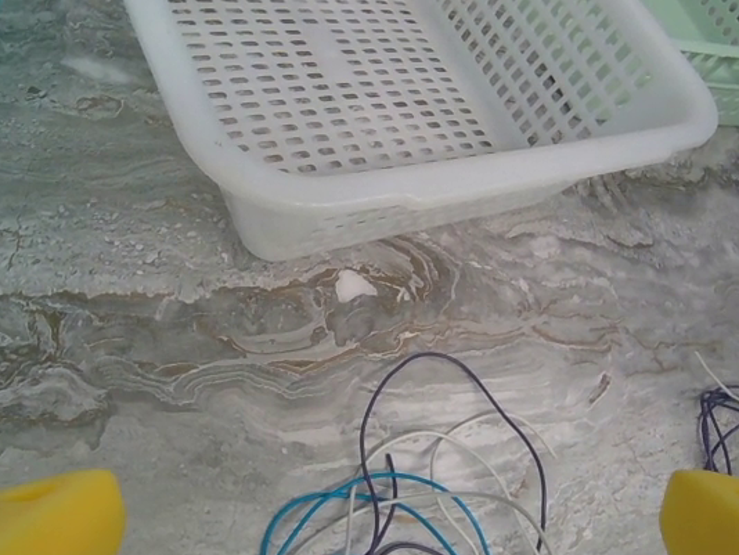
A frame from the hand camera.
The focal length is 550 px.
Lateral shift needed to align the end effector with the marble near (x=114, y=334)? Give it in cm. 11.6 centimeters left
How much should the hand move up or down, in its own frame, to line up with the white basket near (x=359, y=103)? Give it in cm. 3.6 centimeters up
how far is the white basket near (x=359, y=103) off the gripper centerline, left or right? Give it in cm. 1.9 centimeters left
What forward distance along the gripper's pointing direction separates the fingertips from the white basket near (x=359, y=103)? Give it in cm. 28.0 centimeters
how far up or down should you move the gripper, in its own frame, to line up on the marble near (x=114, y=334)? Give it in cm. 4.1 centimeters down
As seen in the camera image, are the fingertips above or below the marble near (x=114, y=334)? below
